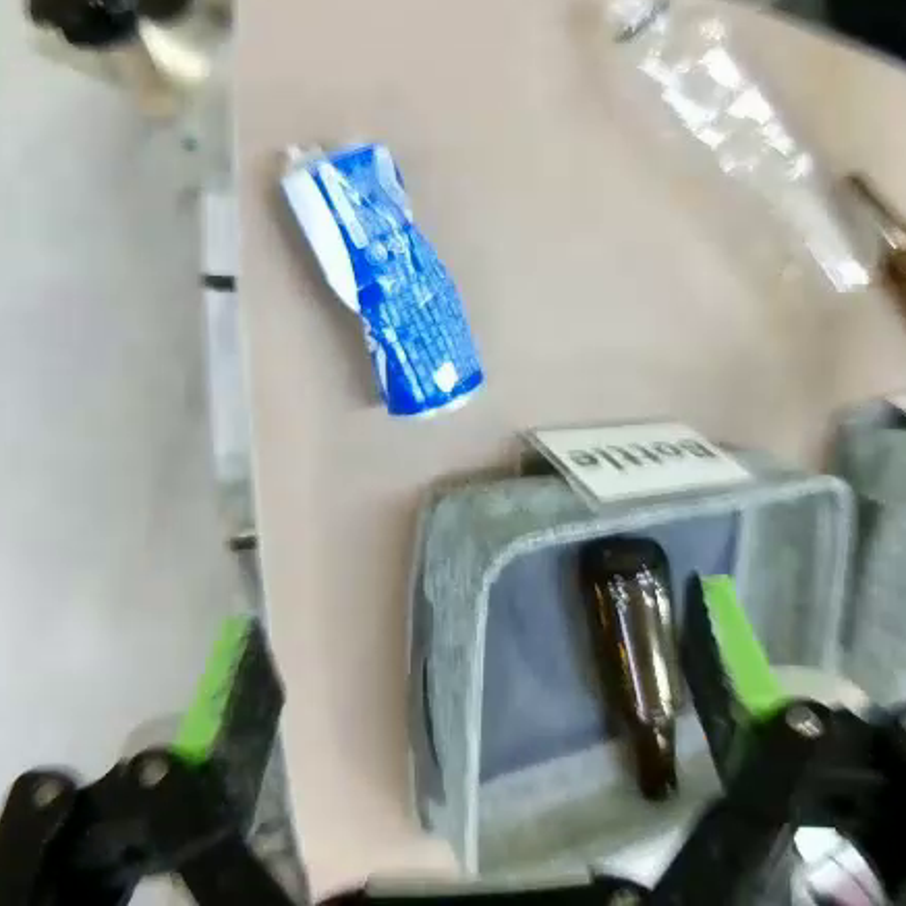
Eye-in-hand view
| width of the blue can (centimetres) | 4.9 |
